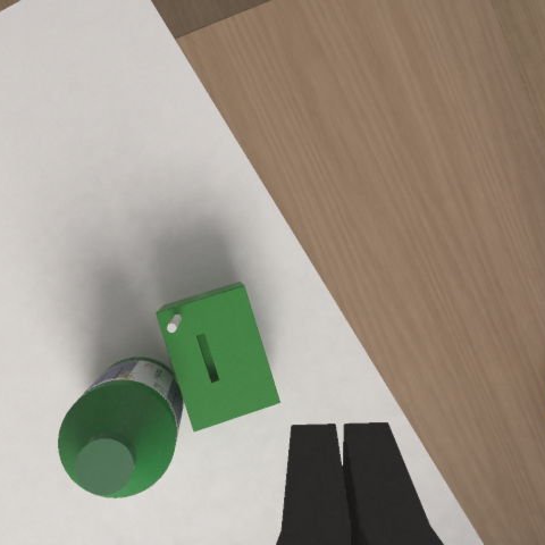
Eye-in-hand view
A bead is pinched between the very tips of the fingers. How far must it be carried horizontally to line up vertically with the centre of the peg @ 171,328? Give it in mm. around 47 millimetres
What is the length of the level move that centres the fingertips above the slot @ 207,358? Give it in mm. around 40 millimetres
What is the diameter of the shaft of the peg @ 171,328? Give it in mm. around 5 millimetres
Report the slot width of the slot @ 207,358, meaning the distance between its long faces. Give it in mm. around 6 millimetres
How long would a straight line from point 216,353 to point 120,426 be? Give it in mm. around 83 millimetres
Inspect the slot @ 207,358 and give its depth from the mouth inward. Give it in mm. around 10 millimetres
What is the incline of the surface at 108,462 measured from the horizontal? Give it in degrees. around 0 degrees
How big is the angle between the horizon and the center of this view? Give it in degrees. around 84 degrees
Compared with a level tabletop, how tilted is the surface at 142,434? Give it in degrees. around 53 degrees
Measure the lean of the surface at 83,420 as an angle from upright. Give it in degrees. around 37 degrees
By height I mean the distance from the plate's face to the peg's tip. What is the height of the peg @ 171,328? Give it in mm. around 53 millimetres
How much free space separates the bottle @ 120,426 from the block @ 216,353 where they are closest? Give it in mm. around 6 millimetres
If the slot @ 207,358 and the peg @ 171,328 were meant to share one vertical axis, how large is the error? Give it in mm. around 33 millimetres
